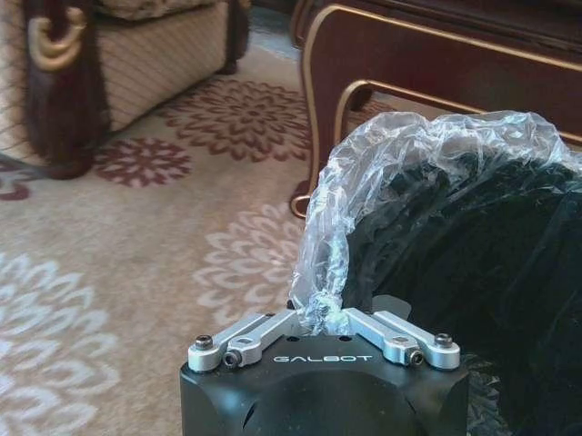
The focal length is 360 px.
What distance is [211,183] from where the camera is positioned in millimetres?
839

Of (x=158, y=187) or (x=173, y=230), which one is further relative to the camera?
(x=158, y=187)

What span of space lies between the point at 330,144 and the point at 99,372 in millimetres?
523

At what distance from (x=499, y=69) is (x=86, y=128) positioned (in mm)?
760

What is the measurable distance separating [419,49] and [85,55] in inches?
23.51

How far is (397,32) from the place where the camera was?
531mm

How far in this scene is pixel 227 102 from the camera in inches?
47.00

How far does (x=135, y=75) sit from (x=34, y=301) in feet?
1.854

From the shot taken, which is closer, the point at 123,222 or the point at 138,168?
the point at 123,222

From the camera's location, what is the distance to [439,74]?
55.1cm

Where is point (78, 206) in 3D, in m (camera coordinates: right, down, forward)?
(-0.423, -0.034, 0.704)

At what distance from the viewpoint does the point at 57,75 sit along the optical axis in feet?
2.042

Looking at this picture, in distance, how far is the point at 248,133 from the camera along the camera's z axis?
1.059m

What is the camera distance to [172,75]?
100.2 centimetres

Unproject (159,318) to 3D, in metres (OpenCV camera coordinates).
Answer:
(-0.205, 0.146, 0.550)

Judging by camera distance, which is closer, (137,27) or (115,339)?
(115,339)

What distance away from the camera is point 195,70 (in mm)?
1119
